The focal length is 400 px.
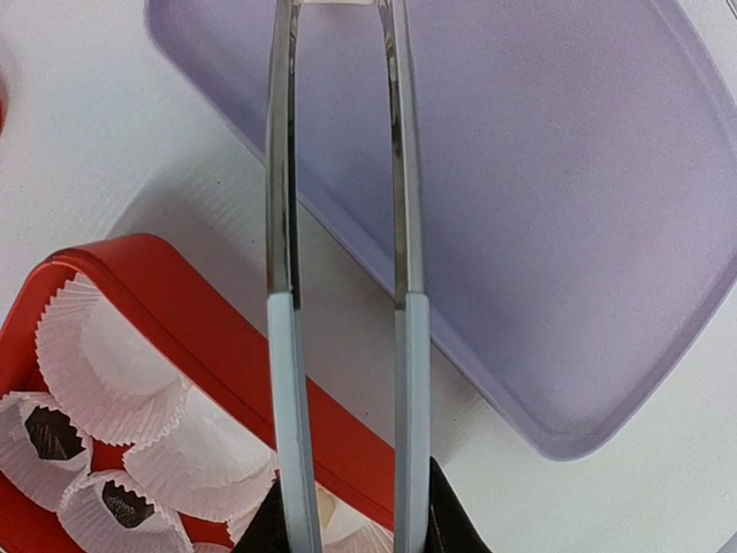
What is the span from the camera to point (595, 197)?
0.157 m

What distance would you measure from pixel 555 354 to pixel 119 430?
20.1 cm

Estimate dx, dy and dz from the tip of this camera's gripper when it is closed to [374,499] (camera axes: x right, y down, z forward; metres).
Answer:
(0.006, 0.025, 0.030)

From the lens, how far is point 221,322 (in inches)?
5.47

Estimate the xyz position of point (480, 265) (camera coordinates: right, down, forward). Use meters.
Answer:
(0.050, -0.005, 0.159)

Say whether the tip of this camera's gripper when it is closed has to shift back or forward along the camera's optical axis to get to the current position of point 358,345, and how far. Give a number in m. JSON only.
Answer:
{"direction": "forward", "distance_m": 0.070}

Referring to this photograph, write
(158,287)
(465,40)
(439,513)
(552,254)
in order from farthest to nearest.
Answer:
(552,254), (465,40), (158,287), (439,513)

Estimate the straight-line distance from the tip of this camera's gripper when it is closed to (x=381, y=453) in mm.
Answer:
71

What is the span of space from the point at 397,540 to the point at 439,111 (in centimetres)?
14.4

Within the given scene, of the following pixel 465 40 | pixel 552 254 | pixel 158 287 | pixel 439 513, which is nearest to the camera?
pixel 439 513

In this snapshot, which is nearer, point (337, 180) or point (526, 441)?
point (337, 180)

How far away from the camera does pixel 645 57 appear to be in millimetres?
144

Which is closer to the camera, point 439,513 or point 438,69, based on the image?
point 439,513

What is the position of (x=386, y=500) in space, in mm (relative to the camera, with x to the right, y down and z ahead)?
(10, 81, 129)

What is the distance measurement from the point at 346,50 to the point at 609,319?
0.566 ft

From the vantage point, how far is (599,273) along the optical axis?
16.4cm

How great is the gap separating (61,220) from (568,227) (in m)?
0.229

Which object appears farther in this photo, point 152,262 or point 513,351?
point 513,351

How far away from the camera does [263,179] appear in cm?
15.1

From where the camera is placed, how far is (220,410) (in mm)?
159

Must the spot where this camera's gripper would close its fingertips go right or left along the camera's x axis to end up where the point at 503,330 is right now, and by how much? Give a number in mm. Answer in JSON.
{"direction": "right", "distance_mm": 64}

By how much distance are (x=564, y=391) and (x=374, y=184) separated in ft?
0.446

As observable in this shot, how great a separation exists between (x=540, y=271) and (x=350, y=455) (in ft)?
0.362

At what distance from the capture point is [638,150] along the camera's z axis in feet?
0.503

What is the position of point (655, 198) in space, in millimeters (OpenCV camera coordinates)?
(149, -39, 158)

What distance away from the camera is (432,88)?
14.4 centimetres

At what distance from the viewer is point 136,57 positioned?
133 millimetres
